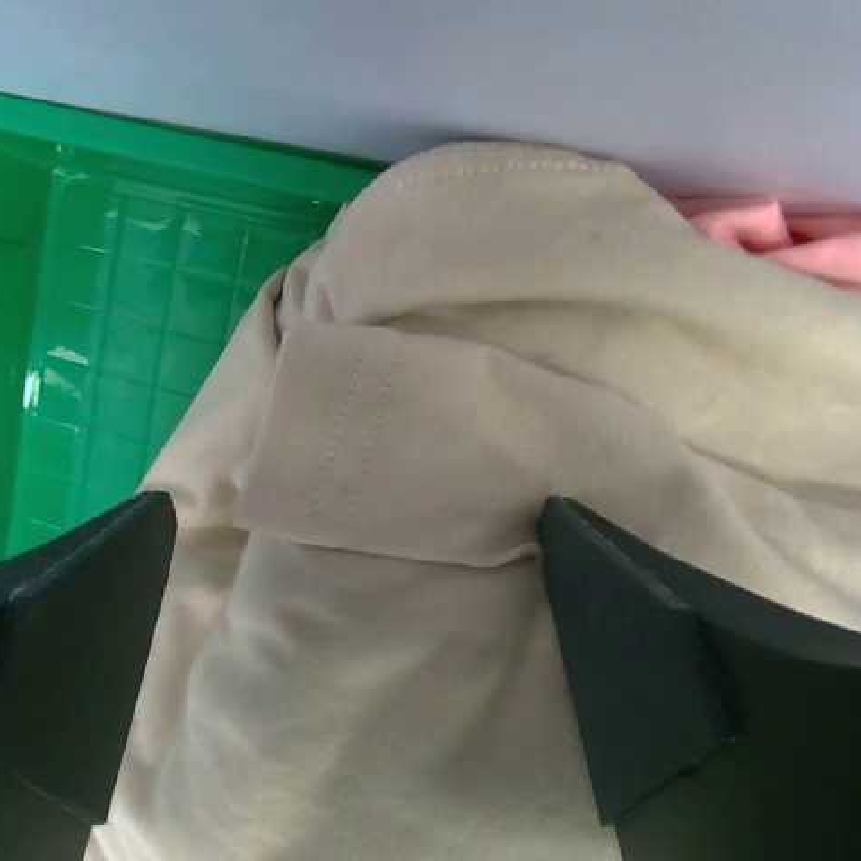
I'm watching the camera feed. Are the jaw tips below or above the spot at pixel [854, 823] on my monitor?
Above.
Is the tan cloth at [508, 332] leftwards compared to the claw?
No.
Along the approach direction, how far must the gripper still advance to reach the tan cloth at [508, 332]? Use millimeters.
32 millimetres.
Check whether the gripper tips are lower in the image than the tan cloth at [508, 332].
Yes.
